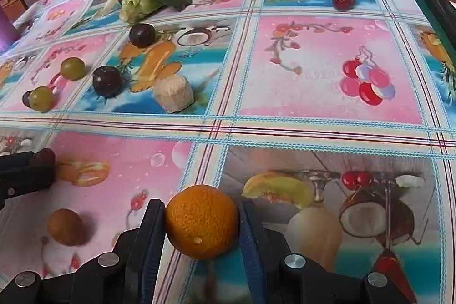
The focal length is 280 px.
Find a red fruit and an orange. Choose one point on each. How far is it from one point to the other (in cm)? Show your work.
Red fruit: pixel (367, 95), depth ~ 15.5 cm
Orange: pixel (200, 216), depth ~ 10.3 cm
Difference in the image plane ~ 12.2 cm
Depth difference = 15.5 - 10.3 = 5.2 cm
Straight-line distance = sqrt(difference in the image plane**2 + depth difference**2) = sqrt(12.2**2 + 5.2**2) = 13.3 cm
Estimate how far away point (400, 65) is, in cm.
16.2
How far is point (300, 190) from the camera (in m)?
0.133
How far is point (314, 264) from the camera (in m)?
0.070
